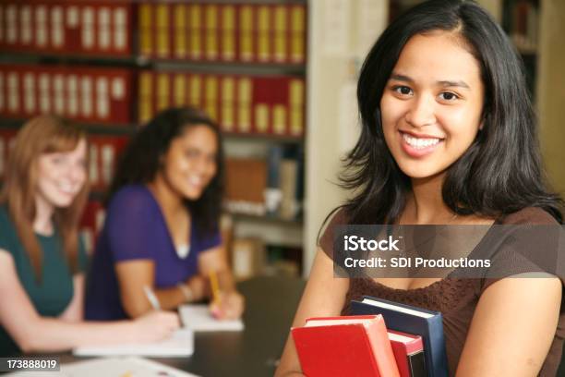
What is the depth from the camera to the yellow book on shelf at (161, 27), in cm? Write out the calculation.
Opposite edges: (162, 3), (162, 58)
Real size across the line of sight ≈ 29.8 cm
Size in pixels = 58 - 3 = 55 px
Focal length ≈ 760 px
Distance from the camera = focal length · real size / size in pixels = 760 · 29.8 / 55 = 411.8 cm
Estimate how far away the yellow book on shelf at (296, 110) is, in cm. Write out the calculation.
Opposite edges: (296, 78), (296, 136)
Real size across the line of sight ≈ 30.2 cm
Size in pixels = 136 - 78 = 58 px
Distance from the camera = focal length · real size / size in pixels = 760 · 30.2 / 58 = 395.7 cm
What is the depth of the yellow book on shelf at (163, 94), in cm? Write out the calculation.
Opposite edges: (162, 72), (162, 110)
Real size across the line of sight ≈ 20.2 cm
Size in pixels = 110 - 72 = 38 px
Distance from the camera = focal length · real size / size in pixels = 760 · 20.2 / 38 = 404.0 cm
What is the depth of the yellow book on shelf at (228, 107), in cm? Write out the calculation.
Opposite edges: (227, 76), (227, 131)
Real size across the line of sight ≈ 29.4 cm
Size in pixels = 131 - 76 = 55 px
Distance from the camera = focal length · real size / size in pixels = 760 · 29.4 / 55 = 406.3 cm
